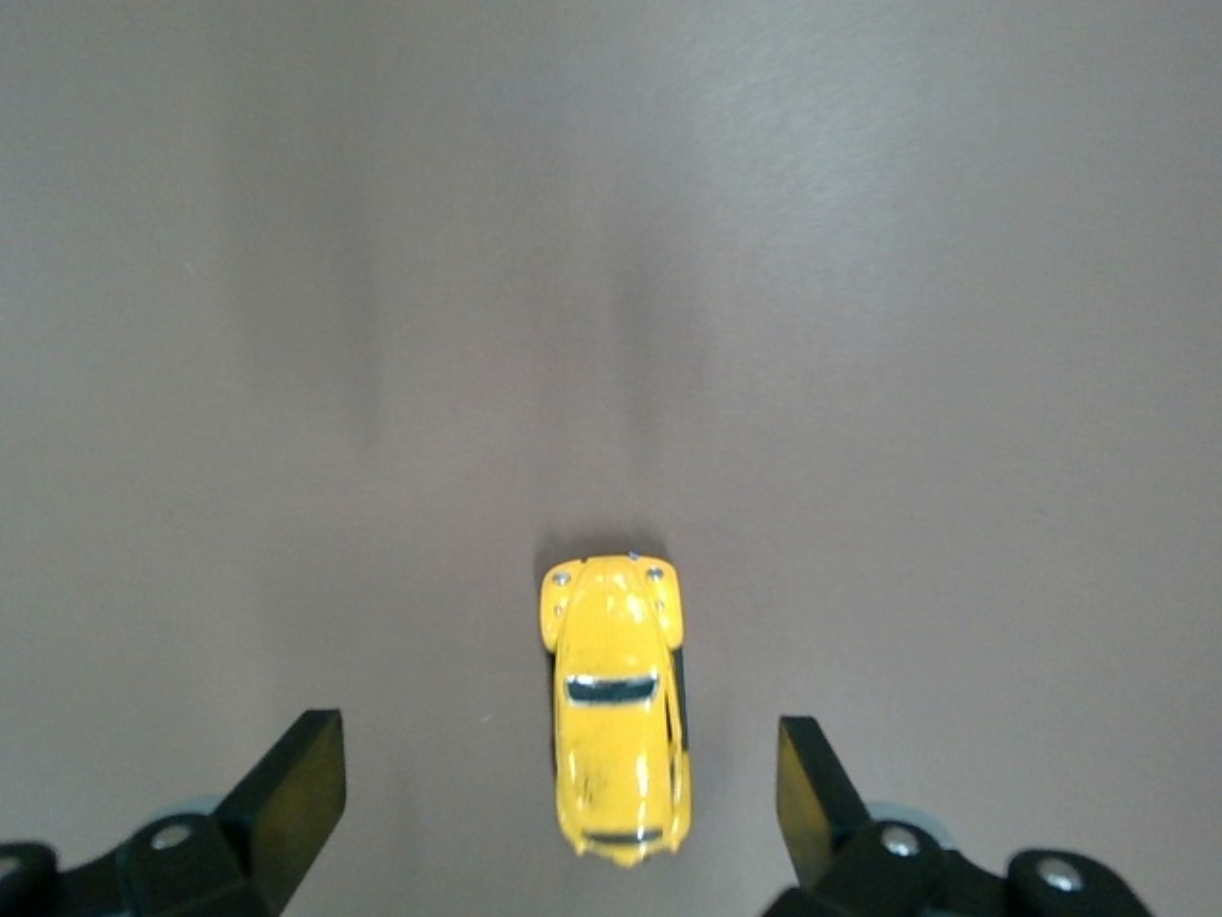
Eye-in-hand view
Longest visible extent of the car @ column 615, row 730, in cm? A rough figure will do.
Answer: 10 centimetres.
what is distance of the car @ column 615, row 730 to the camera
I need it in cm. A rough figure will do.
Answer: 23 centimetres.
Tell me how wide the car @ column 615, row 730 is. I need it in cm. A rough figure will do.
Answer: 4 centimetres.
